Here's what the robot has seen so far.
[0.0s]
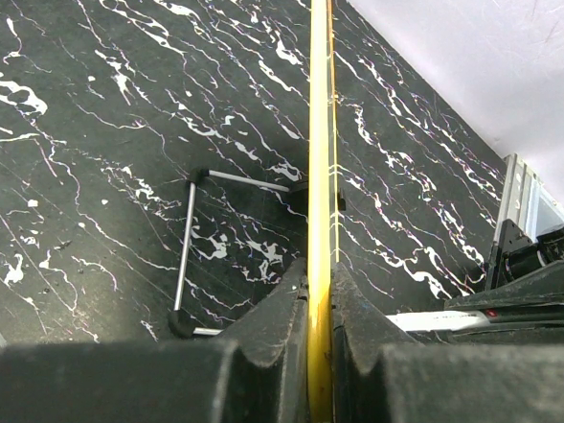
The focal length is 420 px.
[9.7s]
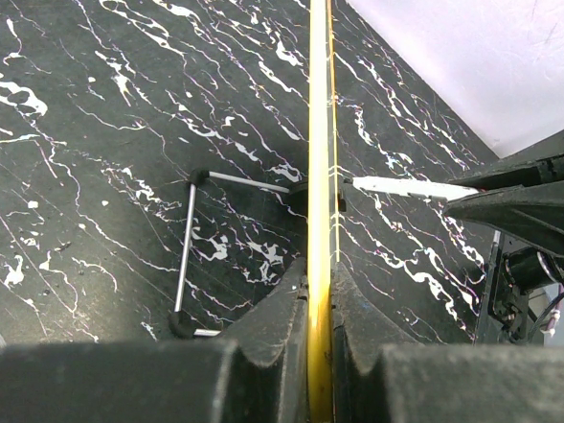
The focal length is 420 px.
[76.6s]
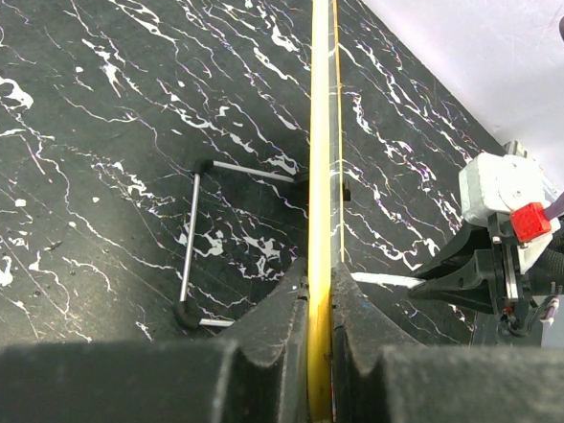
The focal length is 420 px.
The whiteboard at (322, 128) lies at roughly 13.9cm from the camera.
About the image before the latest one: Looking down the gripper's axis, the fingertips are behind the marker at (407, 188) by 8.6cm.
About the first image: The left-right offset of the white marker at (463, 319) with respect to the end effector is 7.4cm to the right.
